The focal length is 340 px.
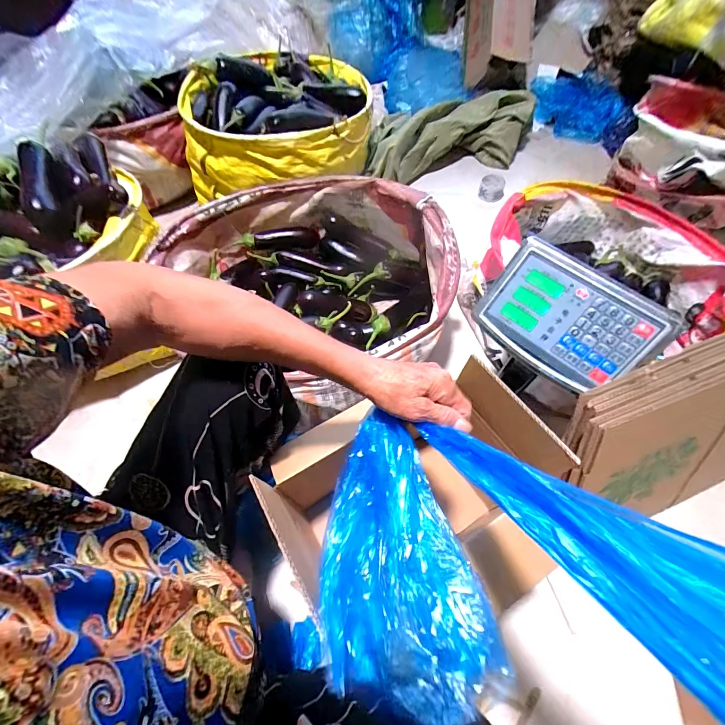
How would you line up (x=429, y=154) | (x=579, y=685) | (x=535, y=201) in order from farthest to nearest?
(x=429, y=154)
(x=535, y=201)
(x=579, y=685)

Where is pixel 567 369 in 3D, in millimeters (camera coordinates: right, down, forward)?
(310, 10, 514)

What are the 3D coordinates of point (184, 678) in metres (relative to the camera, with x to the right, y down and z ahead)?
(-0.153, 0.271, 0.292)

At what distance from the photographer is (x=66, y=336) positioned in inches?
9.08

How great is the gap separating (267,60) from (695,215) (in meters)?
1.337

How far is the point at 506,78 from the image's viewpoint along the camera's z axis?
4.113 ft

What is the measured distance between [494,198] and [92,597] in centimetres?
132.0

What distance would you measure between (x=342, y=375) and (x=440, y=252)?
19.46 inches

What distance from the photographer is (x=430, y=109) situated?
1107mm

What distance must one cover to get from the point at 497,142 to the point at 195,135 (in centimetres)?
98.9

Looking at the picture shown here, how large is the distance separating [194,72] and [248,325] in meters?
1.027

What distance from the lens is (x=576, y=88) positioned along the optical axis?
1.298 m

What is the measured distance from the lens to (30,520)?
23.4 cm

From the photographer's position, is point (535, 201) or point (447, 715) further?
point (535, 201)

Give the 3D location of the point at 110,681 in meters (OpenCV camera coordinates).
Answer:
(-0.165, 0.210, 0.223)

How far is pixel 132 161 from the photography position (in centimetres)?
95.1

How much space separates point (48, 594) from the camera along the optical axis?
0.702ft

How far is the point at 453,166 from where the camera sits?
125.8cm

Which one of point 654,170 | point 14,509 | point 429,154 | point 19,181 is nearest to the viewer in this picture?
point 14,509

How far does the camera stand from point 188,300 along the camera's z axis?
11.32 inches

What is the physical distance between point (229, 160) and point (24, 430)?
32.80 inches

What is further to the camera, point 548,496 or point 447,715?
point 447,715
